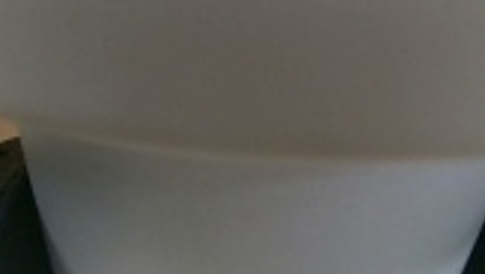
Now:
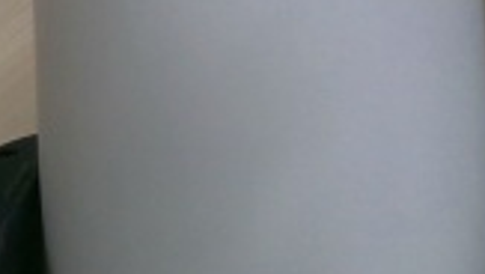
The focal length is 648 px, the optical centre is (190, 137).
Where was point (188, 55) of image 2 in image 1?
out of view
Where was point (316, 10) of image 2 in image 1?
out of view
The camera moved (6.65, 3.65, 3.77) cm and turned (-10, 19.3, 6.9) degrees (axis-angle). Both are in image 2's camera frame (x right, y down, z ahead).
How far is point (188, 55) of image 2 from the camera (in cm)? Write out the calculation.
Same point in image 1: out of view, so can't triangulate
Depth by eye ~ 6.3 cm
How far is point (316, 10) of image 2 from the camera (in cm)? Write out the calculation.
Same point in image 1: out of view, so can't triangulate
Depth by eye ~ 6.3 cm
